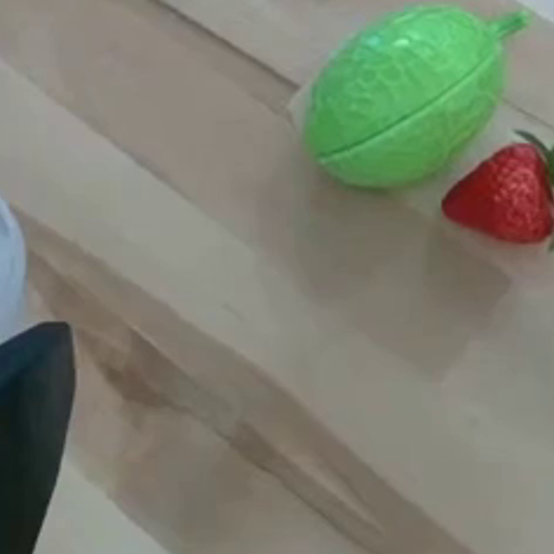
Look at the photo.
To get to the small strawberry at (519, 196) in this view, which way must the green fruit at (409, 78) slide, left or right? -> right
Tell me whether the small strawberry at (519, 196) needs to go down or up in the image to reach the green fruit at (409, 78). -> up
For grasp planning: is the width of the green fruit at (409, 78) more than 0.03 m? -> yes
